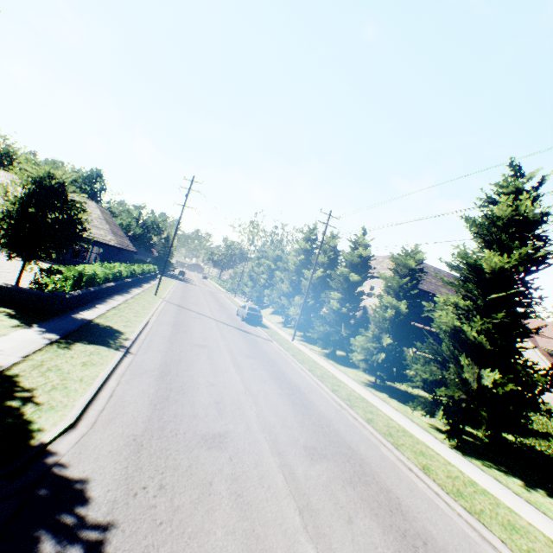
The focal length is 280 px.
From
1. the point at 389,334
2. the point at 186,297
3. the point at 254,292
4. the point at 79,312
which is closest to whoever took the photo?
the point at 79,312

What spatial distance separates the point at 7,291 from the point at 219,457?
39.0 ft

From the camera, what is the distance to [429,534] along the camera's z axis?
18.4ft

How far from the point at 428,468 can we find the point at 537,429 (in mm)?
11547

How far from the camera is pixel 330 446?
795 centimetres

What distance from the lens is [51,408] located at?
5.78 m

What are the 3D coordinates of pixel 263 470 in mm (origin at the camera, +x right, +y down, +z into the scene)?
(-272, 4209, 6000)

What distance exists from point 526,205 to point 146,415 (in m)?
16.3

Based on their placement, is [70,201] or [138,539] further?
[70,201]

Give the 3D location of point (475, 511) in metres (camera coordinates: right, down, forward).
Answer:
(4.84, 5.70, 6.71)

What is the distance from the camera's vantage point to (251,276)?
177ft

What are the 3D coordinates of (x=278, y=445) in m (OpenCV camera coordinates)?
(0.06, 4.37, 7.16)

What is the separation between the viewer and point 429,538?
5.48 m

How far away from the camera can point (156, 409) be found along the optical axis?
7.16 metres

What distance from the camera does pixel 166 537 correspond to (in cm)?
392

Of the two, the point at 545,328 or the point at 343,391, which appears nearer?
the point at 343,391

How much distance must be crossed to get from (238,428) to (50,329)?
7.96 m

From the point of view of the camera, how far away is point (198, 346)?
14.0 m

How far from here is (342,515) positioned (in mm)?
5383

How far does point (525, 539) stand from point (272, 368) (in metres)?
9.83

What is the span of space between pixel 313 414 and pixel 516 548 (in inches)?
219

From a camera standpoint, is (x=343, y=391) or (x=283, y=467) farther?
(x=343, y=391)

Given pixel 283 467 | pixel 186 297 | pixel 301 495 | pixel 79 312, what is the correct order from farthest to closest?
pixel 186 297
pixel 79 312
pixel 283 467
pixel 301 495
